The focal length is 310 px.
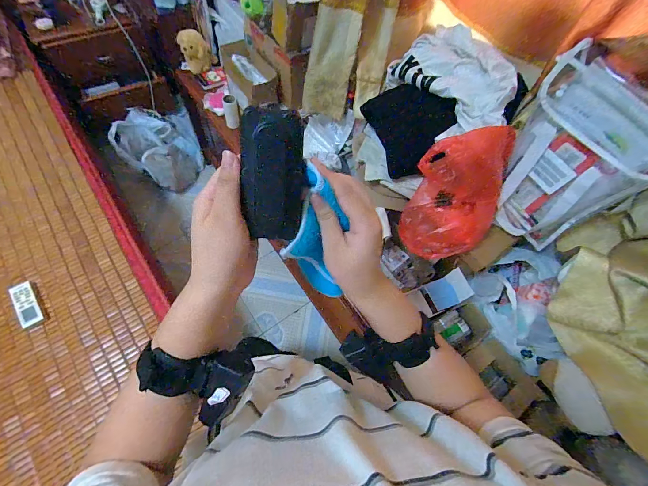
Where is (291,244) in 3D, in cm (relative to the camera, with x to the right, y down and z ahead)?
(-3.0, 0.1, 27.8)

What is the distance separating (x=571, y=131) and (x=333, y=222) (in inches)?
22.24

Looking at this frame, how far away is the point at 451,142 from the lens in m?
0.596

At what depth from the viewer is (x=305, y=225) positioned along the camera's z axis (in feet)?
0.914

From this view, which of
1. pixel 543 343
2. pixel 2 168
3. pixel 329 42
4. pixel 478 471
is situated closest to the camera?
pixel 478 471

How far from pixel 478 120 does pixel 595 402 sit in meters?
0.562

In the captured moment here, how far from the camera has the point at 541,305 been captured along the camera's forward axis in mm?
657

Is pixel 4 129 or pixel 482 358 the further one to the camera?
pixel 4 129

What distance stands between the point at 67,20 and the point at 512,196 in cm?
187.5

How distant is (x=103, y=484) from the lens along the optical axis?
0.753 ft

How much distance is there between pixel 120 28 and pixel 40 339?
1437 millimetres

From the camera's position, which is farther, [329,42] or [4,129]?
[4,129]

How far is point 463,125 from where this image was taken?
24.90 inches

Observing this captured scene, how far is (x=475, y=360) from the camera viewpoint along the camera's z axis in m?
0.696

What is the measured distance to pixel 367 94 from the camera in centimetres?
77.8

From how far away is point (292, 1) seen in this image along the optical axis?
0.708 meters

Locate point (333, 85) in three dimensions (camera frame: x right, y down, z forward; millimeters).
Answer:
(24, -398, 780)

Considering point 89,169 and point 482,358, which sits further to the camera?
point 89,169

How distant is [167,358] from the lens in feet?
0.884

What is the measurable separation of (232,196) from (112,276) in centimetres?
81.9

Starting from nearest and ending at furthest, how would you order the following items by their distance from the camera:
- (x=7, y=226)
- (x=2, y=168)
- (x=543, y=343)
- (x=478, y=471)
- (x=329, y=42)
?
(x=478, y=471) → (x=543, y=343) → (x=329, y=42) → (x=7, y=226) → (x=2, y=168)

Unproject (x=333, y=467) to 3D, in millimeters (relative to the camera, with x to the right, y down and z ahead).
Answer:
(7, 163, 225)

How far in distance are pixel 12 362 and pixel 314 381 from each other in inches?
33.06
